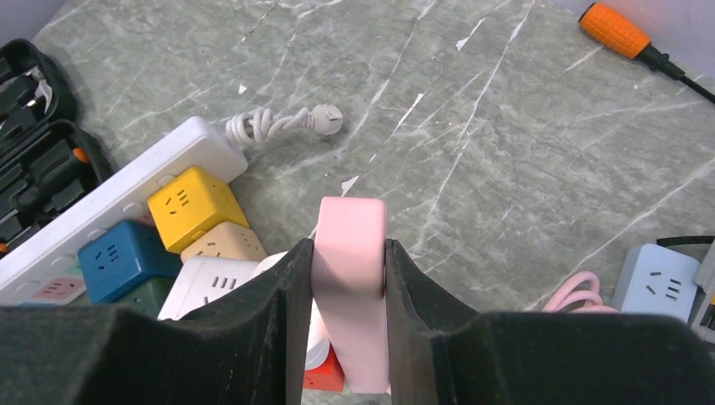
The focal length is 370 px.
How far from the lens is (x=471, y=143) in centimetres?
36.5

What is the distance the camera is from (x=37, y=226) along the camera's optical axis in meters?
0.407

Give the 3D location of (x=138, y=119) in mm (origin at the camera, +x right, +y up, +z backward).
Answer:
(-276, 100, -445)

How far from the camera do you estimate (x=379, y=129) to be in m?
0.386

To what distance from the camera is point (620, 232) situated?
32.3 cm

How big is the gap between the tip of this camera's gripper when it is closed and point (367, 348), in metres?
0.055

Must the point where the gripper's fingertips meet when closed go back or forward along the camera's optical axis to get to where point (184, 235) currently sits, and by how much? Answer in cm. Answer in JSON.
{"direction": "forward", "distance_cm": 17.4}

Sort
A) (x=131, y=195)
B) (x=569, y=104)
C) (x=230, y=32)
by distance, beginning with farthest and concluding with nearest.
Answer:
(x=230, y=32), (x=569, y=104), (x=131, y=195)

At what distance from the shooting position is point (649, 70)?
35.0cm

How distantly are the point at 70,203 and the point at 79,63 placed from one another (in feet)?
0.685

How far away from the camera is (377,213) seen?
0.148m

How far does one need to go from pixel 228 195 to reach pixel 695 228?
16.94 inches

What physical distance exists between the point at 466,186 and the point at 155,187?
0.296m

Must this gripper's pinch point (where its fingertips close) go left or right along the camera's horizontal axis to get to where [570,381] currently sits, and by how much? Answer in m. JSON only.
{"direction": "right", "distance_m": 0.022}

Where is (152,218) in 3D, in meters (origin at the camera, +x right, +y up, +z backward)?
(-0.214, -0.017, -0.367)

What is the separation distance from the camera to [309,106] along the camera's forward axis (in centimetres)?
40.7

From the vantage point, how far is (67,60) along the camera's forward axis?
488 millimetres

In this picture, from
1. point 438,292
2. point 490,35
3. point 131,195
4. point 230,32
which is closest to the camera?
point 438,292

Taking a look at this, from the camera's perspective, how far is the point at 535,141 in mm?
355

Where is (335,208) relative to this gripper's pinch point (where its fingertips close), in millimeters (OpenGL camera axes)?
(-6, 15, -1)

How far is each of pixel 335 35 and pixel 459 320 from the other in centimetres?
41.3

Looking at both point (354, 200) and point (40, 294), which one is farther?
point (40, 294)

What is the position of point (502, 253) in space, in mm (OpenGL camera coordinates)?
(128, -49, -337)

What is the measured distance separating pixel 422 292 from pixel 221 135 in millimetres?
319

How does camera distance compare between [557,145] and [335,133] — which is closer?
[557,145]

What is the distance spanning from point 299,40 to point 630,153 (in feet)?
1.202

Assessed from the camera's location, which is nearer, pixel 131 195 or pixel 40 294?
pixel 131 195
